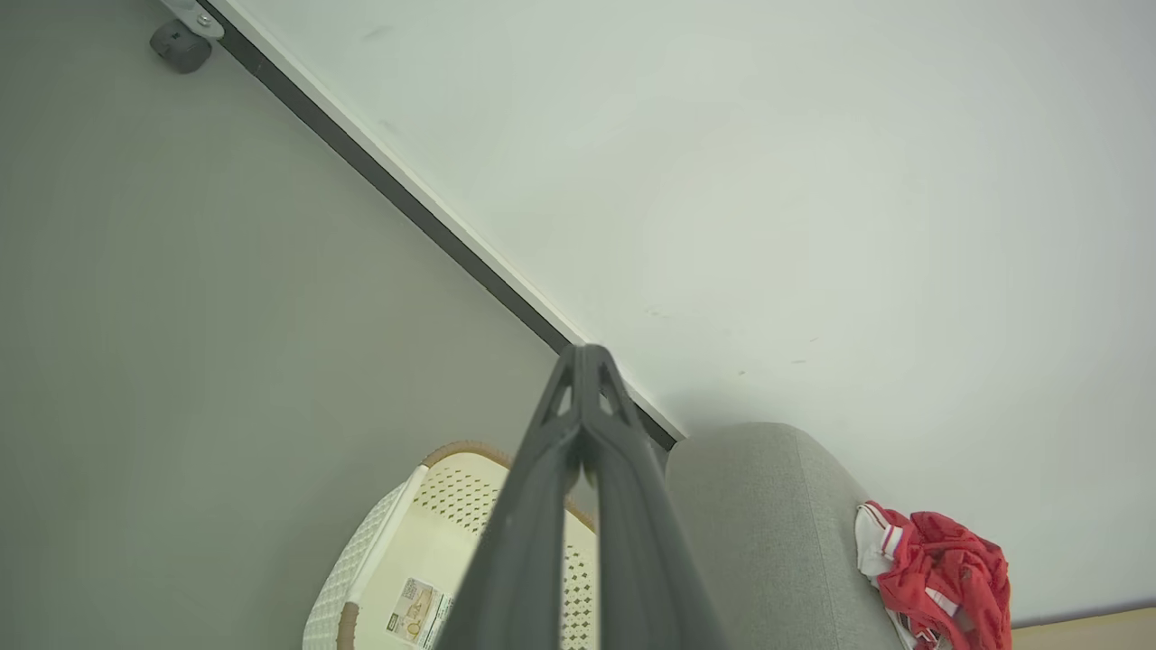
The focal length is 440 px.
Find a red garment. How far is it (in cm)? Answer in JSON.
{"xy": [949, 561], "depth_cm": 48.5}
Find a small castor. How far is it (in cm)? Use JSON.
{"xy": [182, 48], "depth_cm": 48.0}
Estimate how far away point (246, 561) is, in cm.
38.0
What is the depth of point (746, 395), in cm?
82.1
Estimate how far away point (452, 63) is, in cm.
55.1
